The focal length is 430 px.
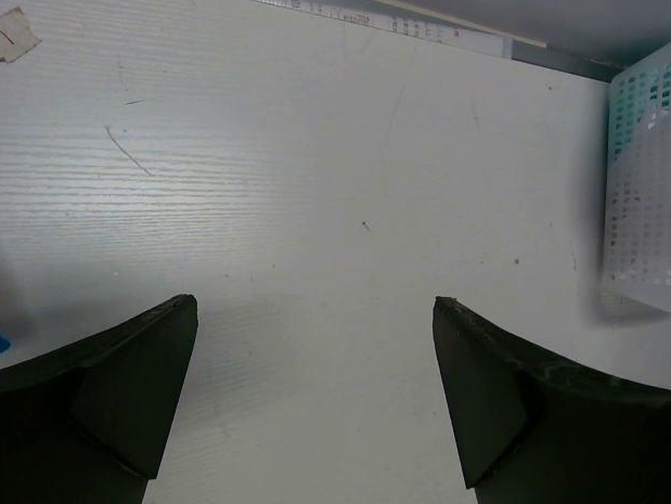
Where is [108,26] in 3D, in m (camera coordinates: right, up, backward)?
(-0.142, 0.142, -0.264)

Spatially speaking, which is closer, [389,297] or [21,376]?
[21,376]

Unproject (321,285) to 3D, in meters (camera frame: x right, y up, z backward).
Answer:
(-0.011, -0.027, -0.345)

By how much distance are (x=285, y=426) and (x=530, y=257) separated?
0.33 metres

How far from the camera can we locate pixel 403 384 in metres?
0.39

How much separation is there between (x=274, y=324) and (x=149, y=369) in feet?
0.71

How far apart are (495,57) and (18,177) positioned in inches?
17.01

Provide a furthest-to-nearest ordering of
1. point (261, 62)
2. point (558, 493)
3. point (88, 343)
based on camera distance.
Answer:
point (261, 62) > point (88, 343) > point (558, 493)

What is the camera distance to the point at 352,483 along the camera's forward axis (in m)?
0.37

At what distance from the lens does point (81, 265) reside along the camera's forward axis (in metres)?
0.26

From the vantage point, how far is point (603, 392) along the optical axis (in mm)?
66

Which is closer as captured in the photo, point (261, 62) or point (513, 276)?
point (261, 62)

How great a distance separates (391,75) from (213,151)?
17.7cm

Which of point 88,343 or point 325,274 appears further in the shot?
point 325,274

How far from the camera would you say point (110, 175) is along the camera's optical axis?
266mm

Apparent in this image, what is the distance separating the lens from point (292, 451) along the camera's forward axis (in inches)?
13.20

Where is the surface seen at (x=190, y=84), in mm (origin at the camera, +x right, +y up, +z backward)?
(-99, 115, -289)

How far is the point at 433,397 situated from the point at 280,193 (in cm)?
24.6

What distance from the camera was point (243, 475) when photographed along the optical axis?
315 mm

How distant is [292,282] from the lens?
332 mm

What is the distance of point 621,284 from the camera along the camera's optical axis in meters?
0.52

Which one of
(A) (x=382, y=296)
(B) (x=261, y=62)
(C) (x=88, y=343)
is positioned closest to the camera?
(C) (x=88, y=343)

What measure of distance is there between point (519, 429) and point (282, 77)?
0.30 meters
